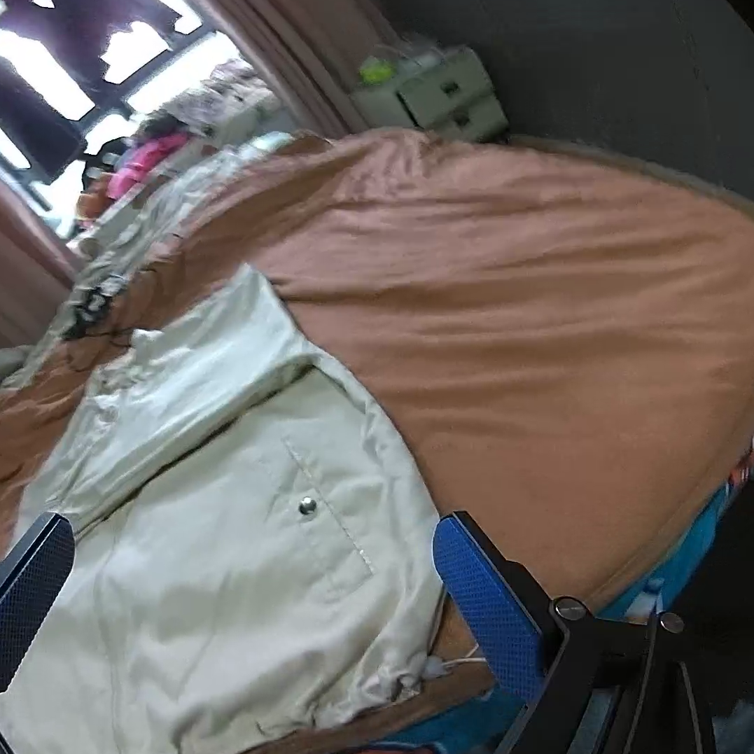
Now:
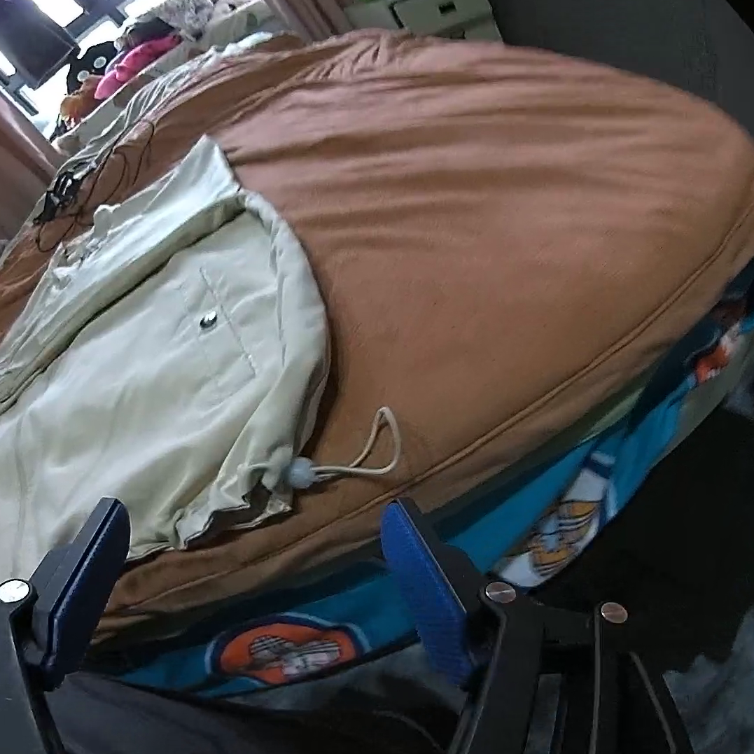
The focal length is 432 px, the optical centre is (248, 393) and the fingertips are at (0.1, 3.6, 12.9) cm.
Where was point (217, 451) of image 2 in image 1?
[350, 653]
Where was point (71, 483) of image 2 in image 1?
[182, 665]
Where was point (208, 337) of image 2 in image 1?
[311, 527]
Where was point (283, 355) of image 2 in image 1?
[409, 567]
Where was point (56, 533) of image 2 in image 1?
[178, 721]
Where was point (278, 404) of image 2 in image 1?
[415, 622]
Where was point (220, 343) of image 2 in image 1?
[327, 536]
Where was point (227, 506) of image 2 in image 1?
[371, 705]
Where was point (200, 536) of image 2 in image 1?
[340, 725]
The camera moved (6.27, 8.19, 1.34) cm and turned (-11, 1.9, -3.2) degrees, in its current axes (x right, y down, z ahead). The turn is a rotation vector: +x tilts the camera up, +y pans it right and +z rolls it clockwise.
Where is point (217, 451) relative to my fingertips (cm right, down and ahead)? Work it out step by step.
Same point in image 1: (350, 653)
Lens distortion: too large to triangulate
Estimated depth ≈ 23.1 cm
Right of the camera = (x − centre x) × depth ÷ focal length = (217 − 248) × 23.1 ÷ 432 = -1.7 cm
Down from the camera = (y − centre y) × depth ÷ focal length = (451 − 393) × 23.1 ÷ 432 = 3.1 cm
Offset = (right, down, depth) − fingertips = (-1.7, 3.1, 23.1) − (0.1, 3.6, 12.9) = (-1.8, -0.5, 10.2) cm
Between the fingers? no
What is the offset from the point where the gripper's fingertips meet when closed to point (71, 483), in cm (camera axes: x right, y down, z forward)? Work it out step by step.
Same point in image 1: (182, 665)
Lens distortion: large, but it has little effect on this depth
Without the rotation = (182, 665) rotated by (11, -1.9, 3.2) degrees = (162, 558)
Shift in x = 162 − 71 = 91 px
Pixels from centre = 162 − 248 = -86 px
Depth = (focal length × move right − pixels from centre × move ahead) ÷ shift = (432 × 6.27 − (-86) × 1.34) ÷ 91 = (2708.64 − (-115.24)) ÷ 91 = 2823.88 ÷ 91 = 31.0 cm
Right of the camera ≈ -13.7 cm
Down from the camera ≈ 7.0 cm
Offset = (right, down, depth) − fingertips = (-13.7, 7.0, 31.0) − (0.1, 3.6, 12.9) = (-13.8, 3.4, 18.1) cm
Between the fingers? no
